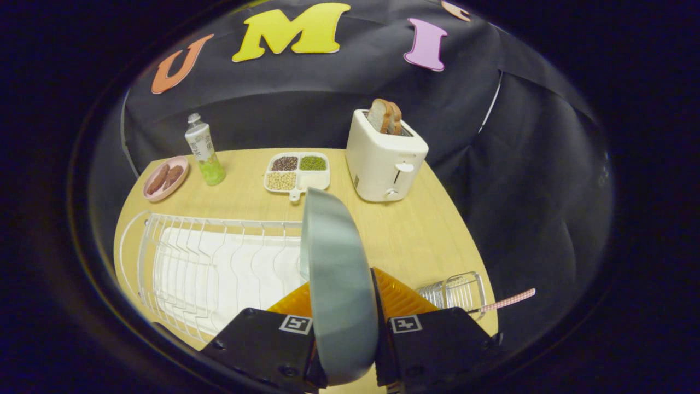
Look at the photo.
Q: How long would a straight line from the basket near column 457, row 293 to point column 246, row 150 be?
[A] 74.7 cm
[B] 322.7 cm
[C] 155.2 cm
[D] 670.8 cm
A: [A]
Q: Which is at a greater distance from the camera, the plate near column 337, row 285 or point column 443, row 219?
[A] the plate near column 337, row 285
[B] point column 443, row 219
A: [B]
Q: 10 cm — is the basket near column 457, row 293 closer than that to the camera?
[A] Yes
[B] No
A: [B]
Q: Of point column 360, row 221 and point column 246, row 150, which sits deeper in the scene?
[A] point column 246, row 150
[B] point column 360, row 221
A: [A]
